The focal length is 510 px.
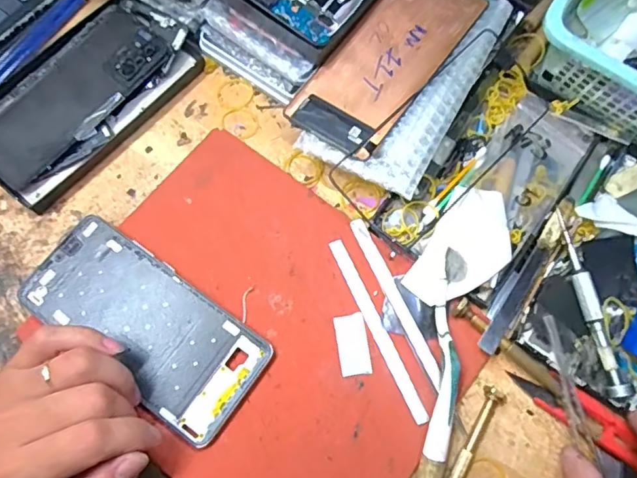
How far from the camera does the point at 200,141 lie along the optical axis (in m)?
0.39

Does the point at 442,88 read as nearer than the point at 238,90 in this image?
Yes

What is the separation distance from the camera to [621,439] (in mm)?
319

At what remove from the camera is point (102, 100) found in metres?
0.37

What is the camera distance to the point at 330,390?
32.7 cm

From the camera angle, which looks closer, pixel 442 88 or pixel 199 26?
pixel 442 88

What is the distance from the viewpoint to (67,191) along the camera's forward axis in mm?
362

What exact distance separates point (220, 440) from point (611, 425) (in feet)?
0.80

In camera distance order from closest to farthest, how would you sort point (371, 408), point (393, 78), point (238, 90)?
point (371, 408) < point (393, 78) < point (238, 90)

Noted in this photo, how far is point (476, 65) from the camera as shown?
36.0 cm

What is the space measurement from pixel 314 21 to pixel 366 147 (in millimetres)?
104

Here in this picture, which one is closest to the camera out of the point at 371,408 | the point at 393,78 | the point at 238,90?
the point at 371,408

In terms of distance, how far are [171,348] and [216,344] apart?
29mm

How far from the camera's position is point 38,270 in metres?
0.33

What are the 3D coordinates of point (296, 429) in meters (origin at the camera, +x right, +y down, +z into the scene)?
(-0.014, 0.120, 0.318)

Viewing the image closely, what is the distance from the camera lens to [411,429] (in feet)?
1.05

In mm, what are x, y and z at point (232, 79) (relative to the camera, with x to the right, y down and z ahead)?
(-70, -128, 403)

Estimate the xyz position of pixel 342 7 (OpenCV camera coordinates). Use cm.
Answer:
(1.8, -17.0, 37.1)

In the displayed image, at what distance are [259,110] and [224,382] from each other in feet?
0.68

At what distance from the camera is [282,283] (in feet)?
1.14

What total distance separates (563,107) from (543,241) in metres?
0.11

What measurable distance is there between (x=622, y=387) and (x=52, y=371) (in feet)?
1.10
